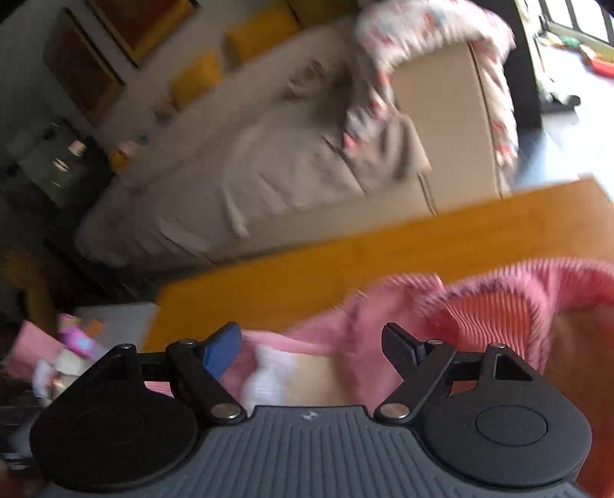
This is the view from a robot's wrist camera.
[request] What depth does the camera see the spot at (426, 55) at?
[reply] 18.4 inches
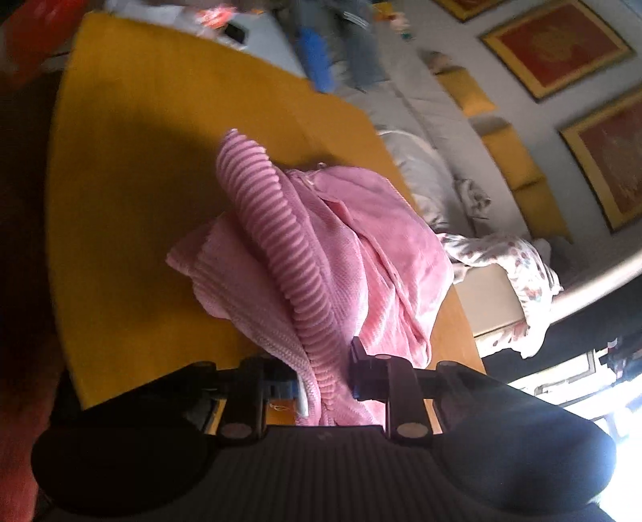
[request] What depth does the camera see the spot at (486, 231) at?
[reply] 52.7 inches
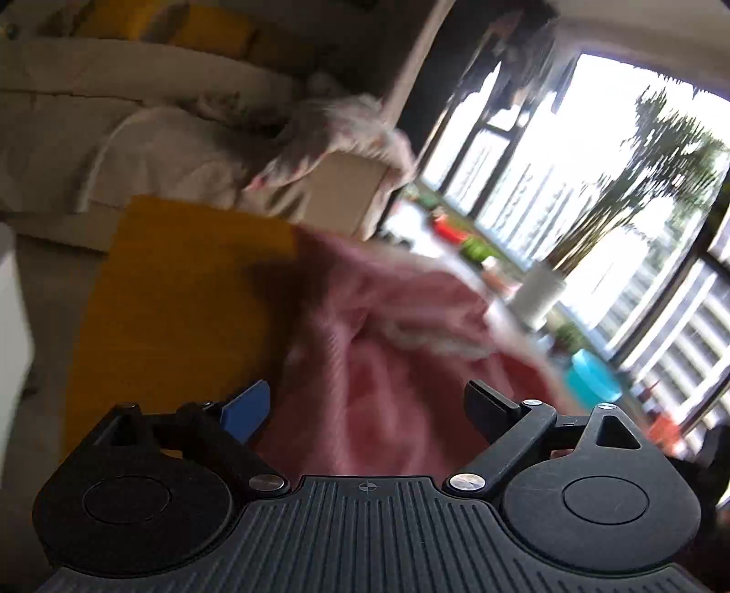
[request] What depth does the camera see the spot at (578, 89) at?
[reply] 67.9 inches
